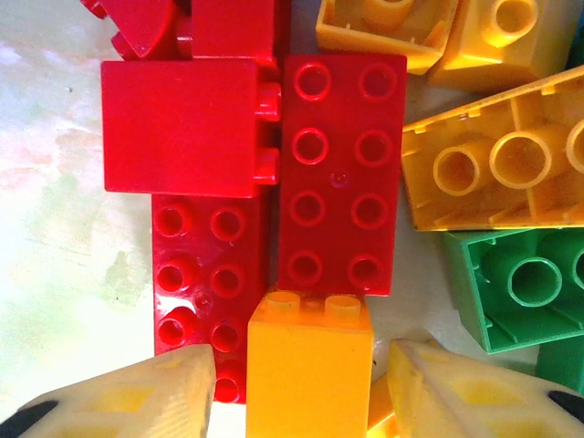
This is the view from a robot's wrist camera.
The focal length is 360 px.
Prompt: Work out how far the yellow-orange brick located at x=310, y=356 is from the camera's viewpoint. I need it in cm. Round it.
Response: about 9 cm

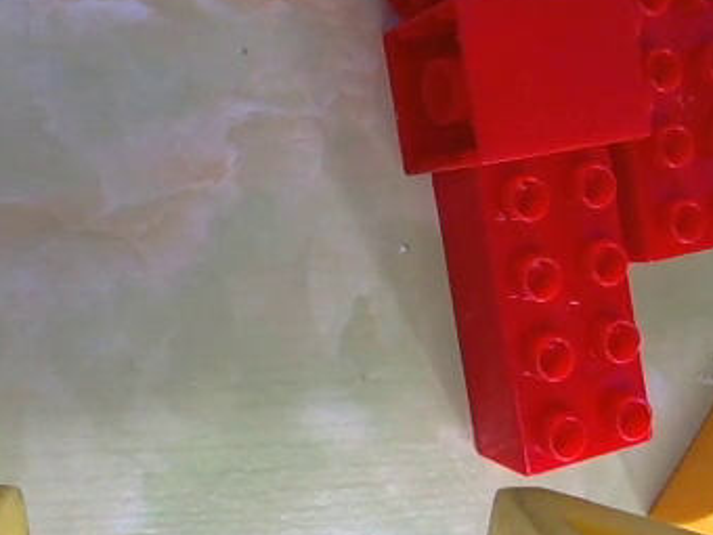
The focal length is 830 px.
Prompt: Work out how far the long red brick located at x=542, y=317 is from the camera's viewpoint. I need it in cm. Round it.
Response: about 17 cm

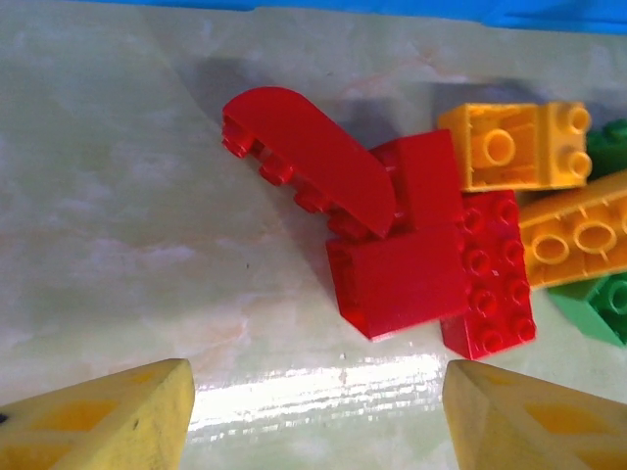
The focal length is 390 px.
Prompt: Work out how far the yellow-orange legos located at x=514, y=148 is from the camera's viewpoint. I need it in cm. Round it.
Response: about 15 cm

